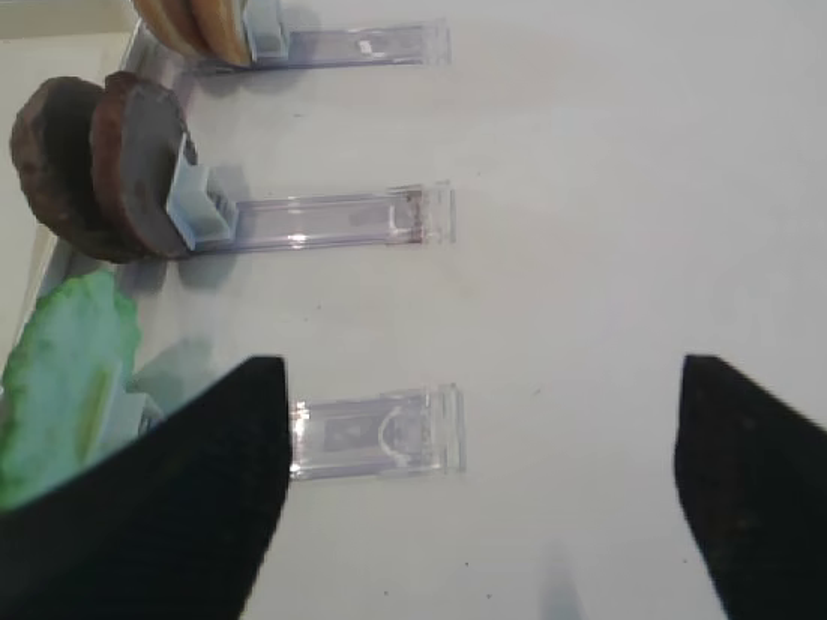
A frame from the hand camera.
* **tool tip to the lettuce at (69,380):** 19.2cm
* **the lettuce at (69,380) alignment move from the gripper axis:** 14.0cm left, 6.5cm down
